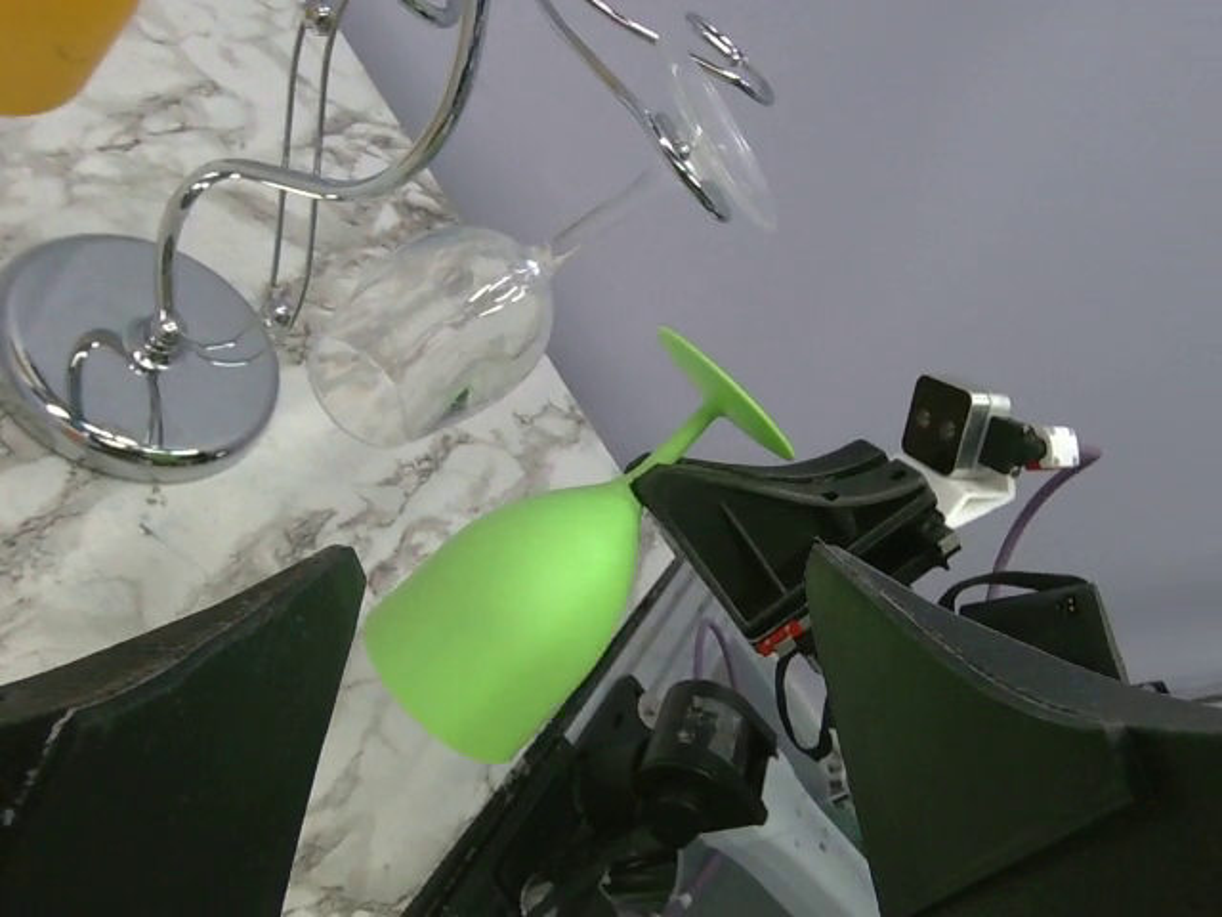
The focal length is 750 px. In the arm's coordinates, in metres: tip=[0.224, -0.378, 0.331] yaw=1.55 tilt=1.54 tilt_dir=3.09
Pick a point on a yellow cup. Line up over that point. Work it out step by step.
Yellow cup: pixel (52, 39)
Where the gripper would land: (69, 812)
Offset right in the picture: about -0.135 m
Offset up in the picture: about 0.168 m
Picture right, in the arm's axes = (cos(yaw), sin(yaw)) = (cos(1.55), sin(1.55)) = (0.021, 1.000)
Picture up, in the arm's axes = (-sin(yaw), cos(yaw)) = (-1.000, 0.021)
Move = offset right * picture right + offset up * picture up = -0.135 * (0.021, 1.000) + 0.168 * (-1.000, 0.021) = (-0.171, -0.131) m
New position = tip + move = (0.224, -0.378) + (-0.171, -0.131) = (0.053, -0.509) m
Distance to move = sqrt((-0.171)^2 + (-0.131)^2) = 0.215 m
Lined up to begin with (within 0.02 m)? 0.215 >= 0.02, so no
